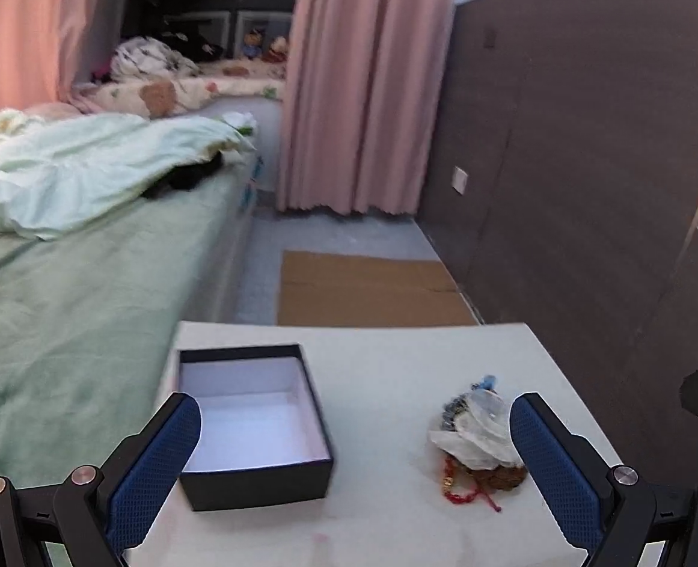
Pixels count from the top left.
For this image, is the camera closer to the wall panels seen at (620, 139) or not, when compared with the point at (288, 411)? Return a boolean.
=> False
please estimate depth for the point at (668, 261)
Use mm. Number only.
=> 508
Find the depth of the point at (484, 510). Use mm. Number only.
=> 244
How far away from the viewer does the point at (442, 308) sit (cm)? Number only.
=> 128.1
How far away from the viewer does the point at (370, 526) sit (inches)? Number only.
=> 9.0
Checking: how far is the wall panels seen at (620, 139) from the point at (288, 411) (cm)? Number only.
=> 84.7
